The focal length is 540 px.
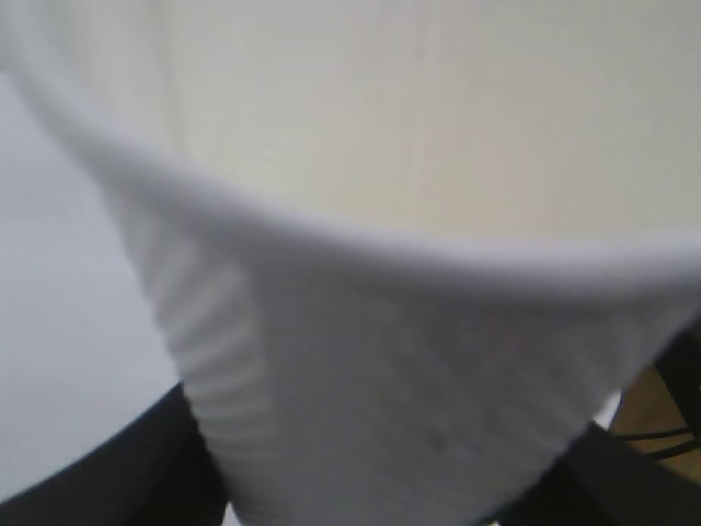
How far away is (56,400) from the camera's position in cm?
27.6

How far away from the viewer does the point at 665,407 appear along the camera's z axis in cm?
31.4

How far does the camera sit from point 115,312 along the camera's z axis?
12.92 inches

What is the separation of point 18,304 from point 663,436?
1.234 ft

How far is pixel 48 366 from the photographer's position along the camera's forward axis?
29.3 centimetres

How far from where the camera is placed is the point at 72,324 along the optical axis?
318 millimetres

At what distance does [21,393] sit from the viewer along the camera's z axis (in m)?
0.272

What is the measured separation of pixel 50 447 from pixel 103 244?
0.157m

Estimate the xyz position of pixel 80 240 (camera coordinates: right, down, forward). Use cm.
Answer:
(-18.6, -0.3, 37.4)

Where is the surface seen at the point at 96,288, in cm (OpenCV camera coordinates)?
(-16.0, 2.7, 34.3)

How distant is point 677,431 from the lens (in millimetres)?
297

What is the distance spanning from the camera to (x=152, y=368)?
0.298m

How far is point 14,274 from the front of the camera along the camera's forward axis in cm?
34.6

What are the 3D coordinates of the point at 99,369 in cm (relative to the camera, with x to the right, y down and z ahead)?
(-13.6, 6.7, 29.4)
